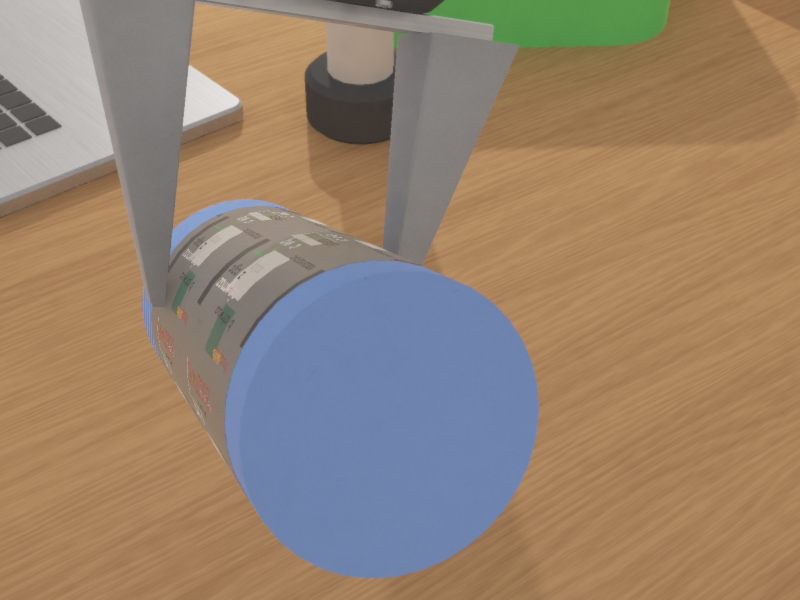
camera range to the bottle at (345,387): 23.5cm.
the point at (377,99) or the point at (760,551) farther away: The point at (377,99).
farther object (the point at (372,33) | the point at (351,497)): The point at (372,33).
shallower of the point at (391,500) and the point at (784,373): The point at (391,500).
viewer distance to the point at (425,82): 32.9cm.
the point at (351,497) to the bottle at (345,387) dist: 2.5cm.
